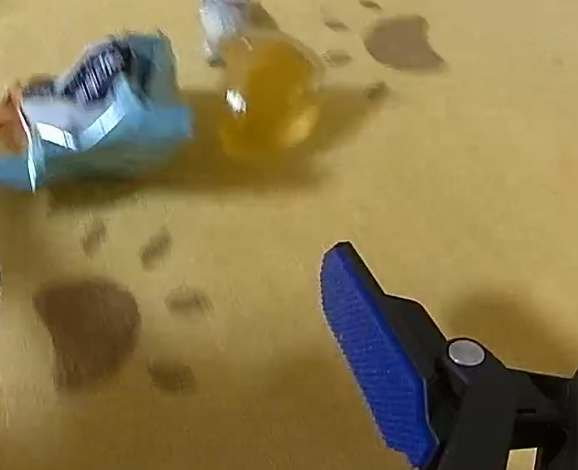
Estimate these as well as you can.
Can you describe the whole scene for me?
A blue shiny packet and a translucent amber object lie near the top of a tan surface patterned with brown paw prints, with part of a whitish item at the top edge. A black gripper finger with a blue textured pad reaches in from the lower right. The picture is somewhat blurry.

Checking: how far is the jelly cup at x=274, y=96 from the blue packet at x=79, y=113, in m?
I'd say 0.073 m.

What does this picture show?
It shows a gripper finger over a tan paw-print surface with a blue packet and a translucent amber object on it.

how far away is the blue packet at x=79, y=113 from the camera in this shot
Report lengths in m.
I'd say 0.167 m.

Camera distance of point x=25, y=461, in m?
0.140 m, roughly.

How far does the camera sit from the jelly cup at x=274, y=96, in m?
Approximately 0.186 m.

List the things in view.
Blue packet, translucent amber object, partly visible whitish item, black and blue gripper finger, paw-print surface

